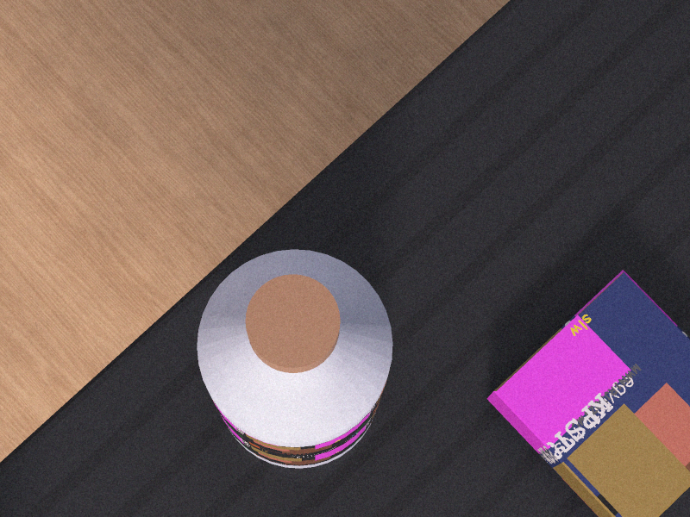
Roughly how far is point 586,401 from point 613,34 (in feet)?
0.554

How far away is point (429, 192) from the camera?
69.8 centimetres

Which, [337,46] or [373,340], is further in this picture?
[337,46]

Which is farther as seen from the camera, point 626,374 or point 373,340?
point 626,374

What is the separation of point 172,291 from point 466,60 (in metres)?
0.952

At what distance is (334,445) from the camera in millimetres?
600

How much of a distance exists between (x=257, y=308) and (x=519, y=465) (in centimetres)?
20.3

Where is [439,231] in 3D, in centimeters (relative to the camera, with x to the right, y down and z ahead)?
(4.0, -1.2, 69.4)

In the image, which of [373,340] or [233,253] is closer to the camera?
[373,340]

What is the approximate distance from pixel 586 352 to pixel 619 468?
4.8cm

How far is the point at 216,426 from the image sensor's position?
676 mm

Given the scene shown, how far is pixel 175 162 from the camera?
165.4cm

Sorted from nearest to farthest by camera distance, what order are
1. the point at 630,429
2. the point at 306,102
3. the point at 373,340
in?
the point at 373,340, the point at 630,429, the point at 306,102

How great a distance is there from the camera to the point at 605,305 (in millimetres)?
661

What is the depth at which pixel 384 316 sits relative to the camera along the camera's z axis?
1.850ft

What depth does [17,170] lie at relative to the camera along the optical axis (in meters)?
1.650

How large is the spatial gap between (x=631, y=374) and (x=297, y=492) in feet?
0.477

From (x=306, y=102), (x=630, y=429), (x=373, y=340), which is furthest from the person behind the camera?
(x=306, y=102)

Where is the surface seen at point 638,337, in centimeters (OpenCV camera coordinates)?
(11.9, 3.2, 65.8)

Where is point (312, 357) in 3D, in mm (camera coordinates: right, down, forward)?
(-10, 31, 511)

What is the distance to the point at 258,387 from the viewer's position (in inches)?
21.25

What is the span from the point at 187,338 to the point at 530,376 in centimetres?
14.5

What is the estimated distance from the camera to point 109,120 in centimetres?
166.2
